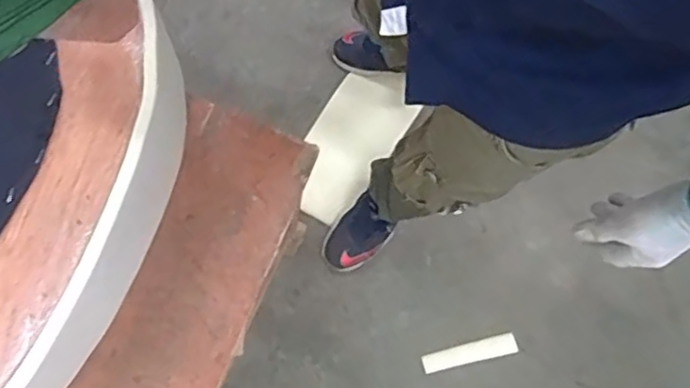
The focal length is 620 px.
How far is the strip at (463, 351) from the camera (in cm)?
126.7
